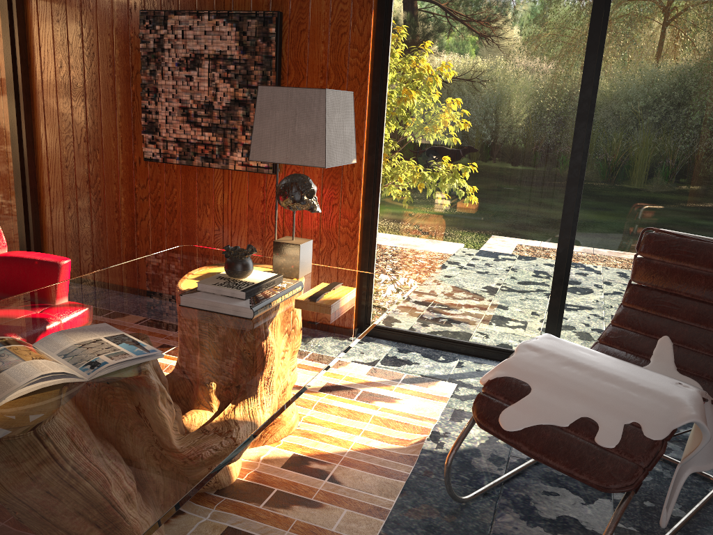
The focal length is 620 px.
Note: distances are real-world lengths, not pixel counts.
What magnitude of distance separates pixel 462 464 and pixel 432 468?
0.13m

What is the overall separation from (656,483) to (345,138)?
1.77m

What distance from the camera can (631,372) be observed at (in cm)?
196

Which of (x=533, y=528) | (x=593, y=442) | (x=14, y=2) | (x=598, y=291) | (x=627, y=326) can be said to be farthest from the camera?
(x=14, y=2)

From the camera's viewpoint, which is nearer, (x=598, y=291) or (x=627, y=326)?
(x=627, y=326)

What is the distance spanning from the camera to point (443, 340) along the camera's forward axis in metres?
3.51

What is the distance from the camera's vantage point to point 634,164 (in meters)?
3.01

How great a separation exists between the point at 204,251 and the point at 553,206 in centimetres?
174

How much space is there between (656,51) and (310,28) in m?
1.72

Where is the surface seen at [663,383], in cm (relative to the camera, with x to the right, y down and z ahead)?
(94, 36, 189)

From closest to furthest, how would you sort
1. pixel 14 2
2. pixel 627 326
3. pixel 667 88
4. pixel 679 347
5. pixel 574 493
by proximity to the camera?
1. pixel 574 493
2. pixel 679 347
3. pixel 627 326
4. pixel 667 88
5. pixel 14 2

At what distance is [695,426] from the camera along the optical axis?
1851mm

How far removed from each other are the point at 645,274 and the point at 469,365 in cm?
106

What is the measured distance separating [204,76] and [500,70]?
1.65 m

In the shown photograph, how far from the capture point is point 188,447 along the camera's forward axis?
124cm

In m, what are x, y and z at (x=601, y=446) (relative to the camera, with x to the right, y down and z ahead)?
(0.70, 0.51, 1.76)

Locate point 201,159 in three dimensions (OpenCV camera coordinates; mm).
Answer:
(-914, -634, 3641)

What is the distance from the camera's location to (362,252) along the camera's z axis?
355 cm

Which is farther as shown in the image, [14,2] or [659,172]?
[14,2]

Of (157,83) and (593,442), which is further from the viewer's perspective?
(157,83)

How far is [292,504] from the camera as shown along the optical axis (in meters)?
2.09

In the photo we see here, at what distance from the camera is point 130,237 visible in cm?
405

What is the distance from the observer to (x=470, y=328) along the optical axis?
136 inches
